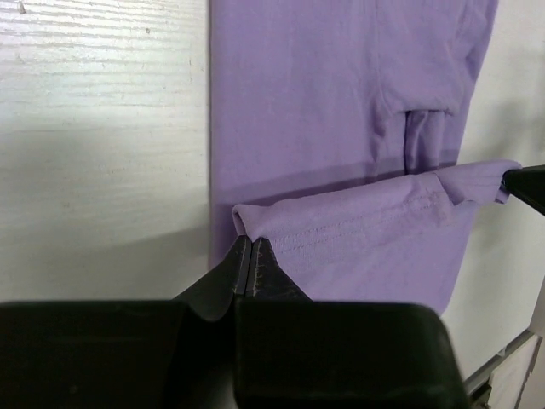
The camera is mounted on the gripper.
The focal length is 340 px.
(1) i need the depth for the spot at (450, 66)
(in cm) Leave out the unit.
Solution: 26
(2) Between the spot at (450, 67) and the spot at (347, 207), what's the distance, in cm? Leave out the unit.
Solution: 15
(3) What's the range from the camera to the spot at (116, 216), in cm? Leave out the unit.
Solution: 15
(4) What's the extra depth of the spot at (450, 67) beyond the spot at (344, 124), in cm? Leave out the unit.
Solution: 4
